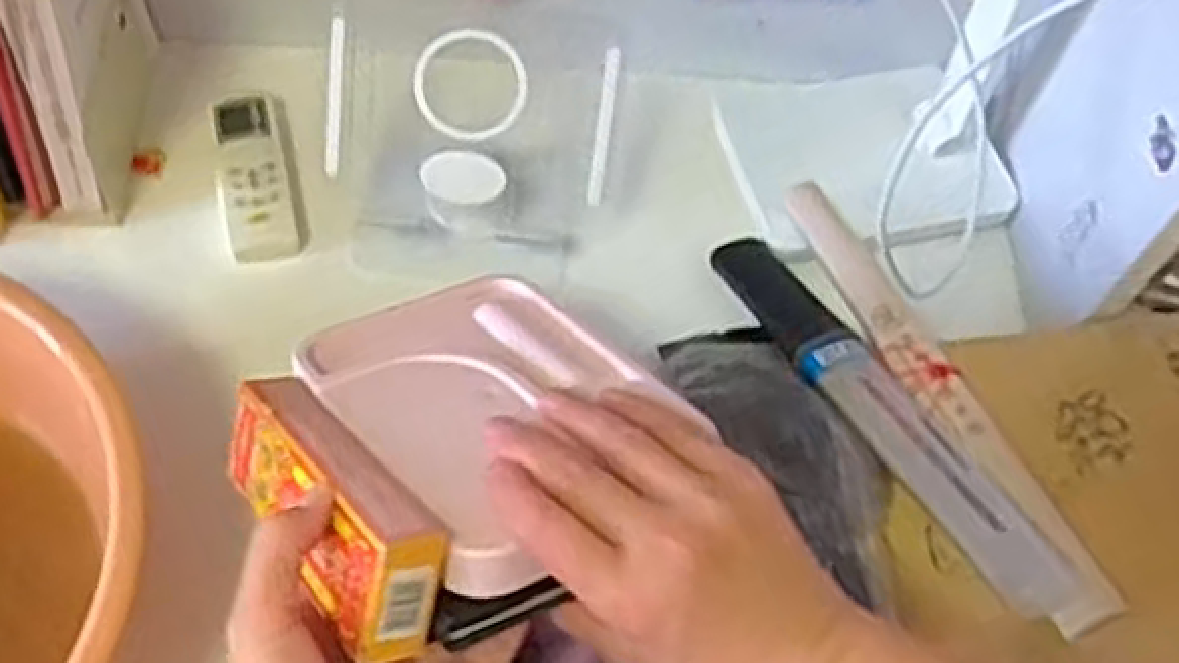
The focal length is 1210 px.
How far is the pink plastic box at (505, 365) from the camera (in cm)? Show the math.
Edge pixels: (323, 329), (540, 581)
True span ≈ 14.3 cm
Span in pixels = √((540 − 323)² + (581 − 329)²) = 333 px
Depth = focal length × true span ÷ span in pixels = 1210 × 14.3 ÷ 333 = 52.0 cm
